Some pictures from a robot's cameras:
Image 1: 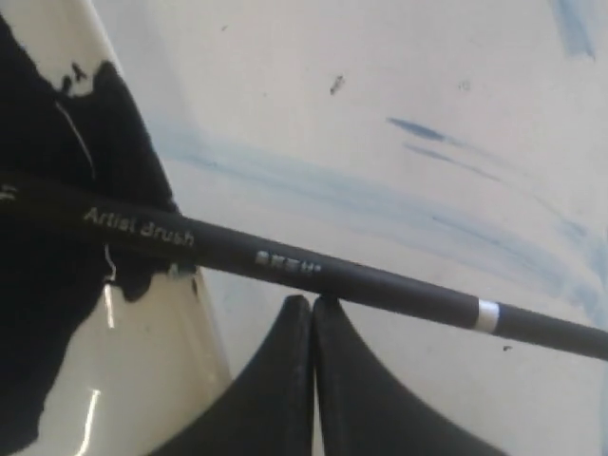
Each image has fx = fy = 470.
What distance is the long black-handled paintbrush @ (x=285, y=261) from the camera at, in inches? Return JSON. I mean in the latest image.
{"answer_in": 4.3}

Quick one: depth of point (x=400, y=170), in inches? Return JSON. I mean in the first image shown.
{"answer_in": 6.4}

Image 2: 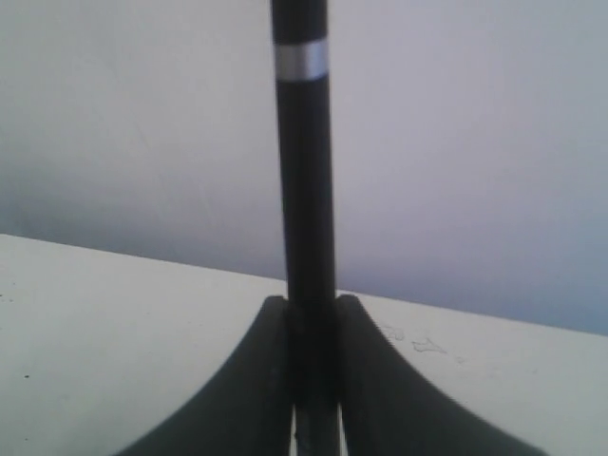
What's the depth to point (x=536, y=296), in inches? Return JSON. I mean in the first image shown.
{"answer_in": 7.0}

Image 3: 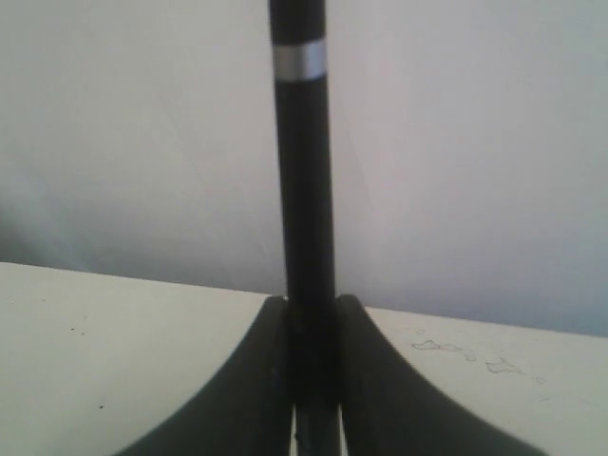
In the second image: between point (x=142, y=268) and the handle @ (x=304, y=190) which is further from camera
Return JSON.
{"answer": "point (x=142, y=268)"}

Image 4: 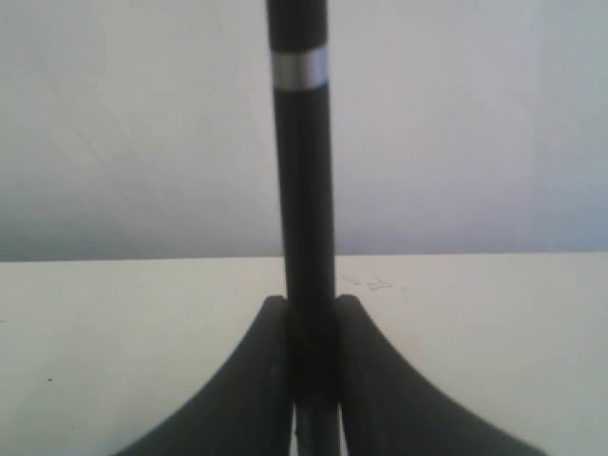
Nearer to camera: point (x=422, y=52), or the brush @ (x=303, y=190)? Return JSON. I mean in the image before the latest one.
{"answer": "brush @ (x=303, y=190)"}

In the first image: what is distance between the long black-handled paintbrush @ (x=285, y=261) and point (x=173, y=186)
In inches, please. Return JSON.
{"answer_in": 2.0}

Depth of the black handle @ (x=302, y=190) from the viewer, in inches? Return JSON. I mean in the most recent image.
{"answer_in": 3.3}

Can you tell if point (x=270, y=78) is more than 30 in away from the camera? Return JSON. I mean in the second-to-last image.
{"answer": false}

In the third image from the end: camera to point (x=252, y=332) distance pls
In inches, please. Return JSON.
{"answer_in": 3.9}

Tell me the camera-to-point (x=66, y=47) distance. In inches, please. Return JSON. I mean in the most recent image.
{"answer_in": 17.5}

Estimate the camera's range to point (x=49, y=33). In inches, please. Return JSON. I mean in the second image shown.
{"answer_in": 18.1}

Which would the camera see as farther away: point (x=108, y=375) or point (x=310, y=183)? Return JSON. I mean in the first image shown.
{"answer": "point (x=310, y=183)"}

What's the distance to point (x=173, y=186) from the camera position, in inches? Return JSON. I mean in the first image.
{"answer_in": 5.6}

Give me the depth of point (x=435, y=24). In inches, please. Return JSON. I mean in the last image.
{"answer_in": 14.4}

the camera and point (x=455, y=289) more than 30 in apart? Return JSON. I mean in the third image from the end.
{"answer": false}

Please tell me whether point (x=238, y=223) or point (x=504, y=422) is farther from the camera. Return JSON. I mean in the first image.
{"answer": "point (x=504, y=422)"}

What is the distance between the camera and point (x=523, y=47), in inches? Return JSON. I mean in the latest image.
{"answer_in": 14.4}

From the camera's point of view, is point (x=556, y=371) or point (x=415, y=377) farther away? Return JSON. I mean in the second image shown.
{"answer": "point (x=556, y=371)"}

